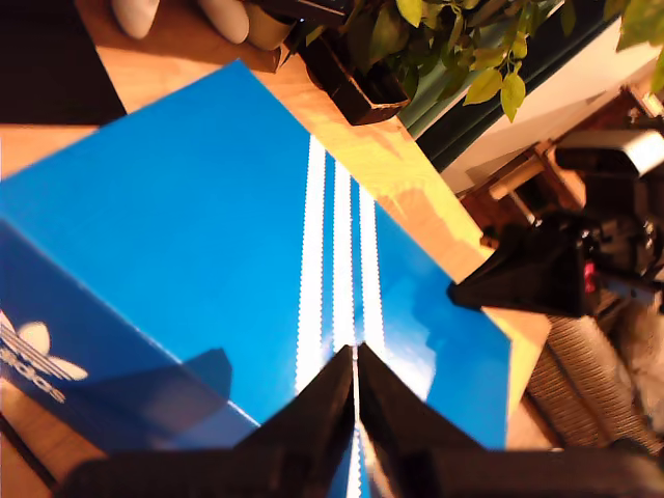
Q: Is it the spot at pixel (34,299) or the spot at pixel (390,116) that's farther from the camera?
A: The spot at pixel (390,116)
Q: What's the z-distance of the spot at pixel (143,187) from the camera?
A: 0.208 metres
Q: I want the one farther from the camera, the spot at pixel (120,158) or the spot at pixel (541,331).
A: The spot at pixel (541,331)
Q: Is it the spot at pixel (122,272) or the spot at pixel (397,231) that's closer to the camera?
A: The spot at pixel (122,272)
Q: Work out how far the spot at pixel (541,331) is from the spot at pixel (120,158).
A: 0.625 metres
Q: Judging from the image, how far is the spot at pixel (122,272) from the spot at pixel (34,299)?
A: 0.037 metres
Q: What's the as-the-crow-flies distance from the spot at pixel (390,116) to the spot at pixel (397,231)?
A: 0.399 metres
